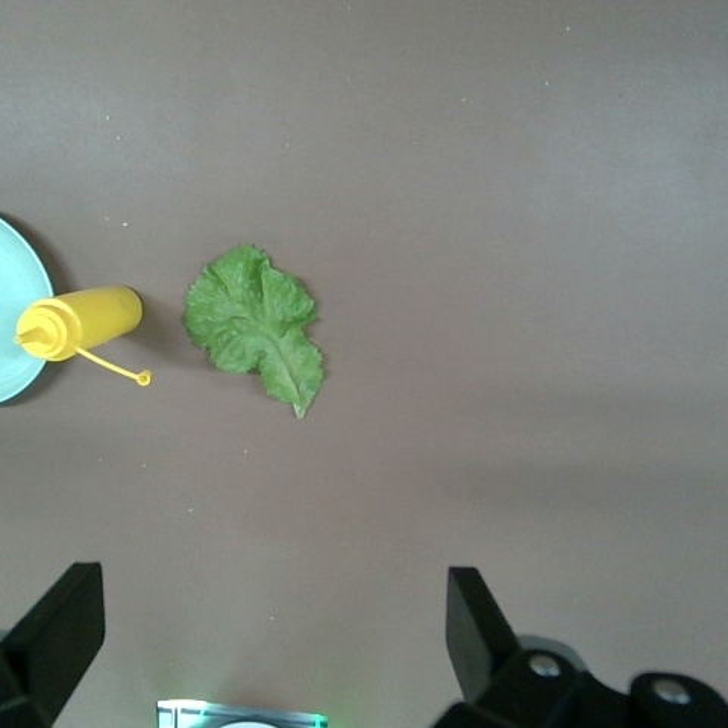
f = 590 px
lateral and vertical TCP move to the green lettuce leaf ... left 2.0 in, up 2.6 in
the yellow squeeze bottle left or right of hand ... left
Up/down to aim the jaws at the yellow squeeze bottle (camera frame) ... up
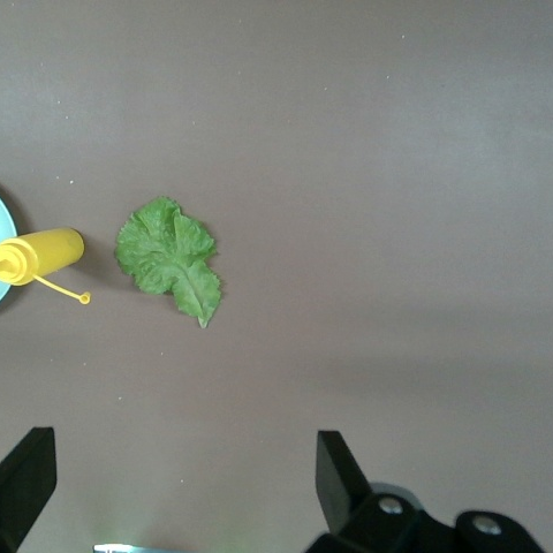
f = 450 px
lateral and vertical TCP move to the yellow squeeze bottle ... left 7.0 in, up 1.8 in
the green lettuce leaf left or right of hand ... left
Up/down to aim the jaws at the green lettuce leaf (camera frame) ... up
